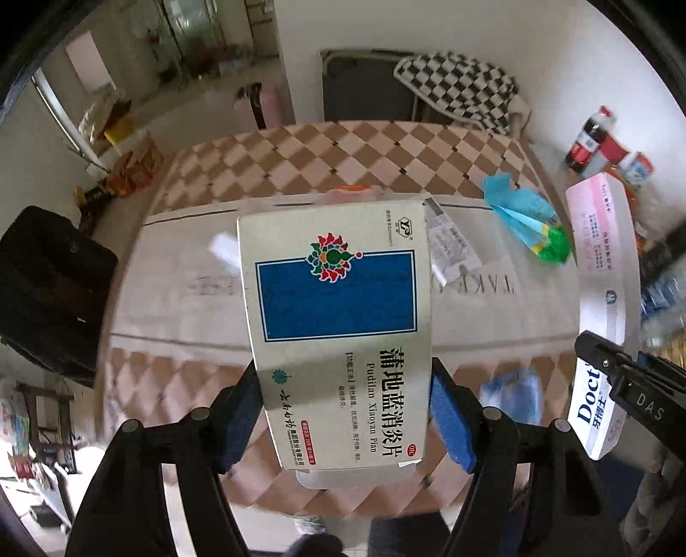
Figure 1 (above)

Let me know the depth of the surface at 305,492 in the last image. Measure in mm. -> 248 millimeters.
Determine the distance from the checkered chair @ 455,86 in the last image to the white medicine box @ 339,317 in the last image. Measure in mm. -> 1143 millimeters.
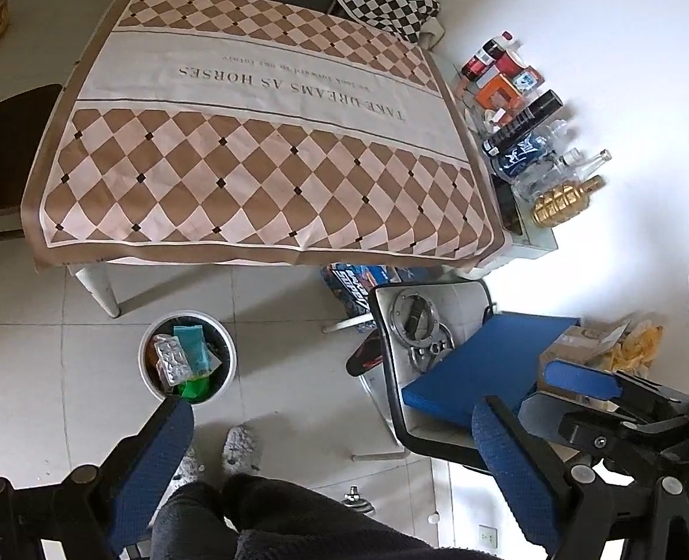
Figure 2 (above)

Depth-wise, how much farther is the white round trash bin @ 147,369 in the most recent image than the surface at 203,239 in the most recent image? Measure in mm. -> 257 millimeters.
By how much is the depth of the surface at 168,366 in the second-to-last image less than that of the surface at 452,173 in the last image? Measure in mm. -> 440 millimeters.
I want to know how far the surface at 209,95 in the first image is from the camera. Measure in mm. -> 2087 millimeters.
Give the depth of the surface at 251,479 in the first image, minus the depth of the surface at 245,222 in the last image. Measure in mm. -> -251 millimeters.
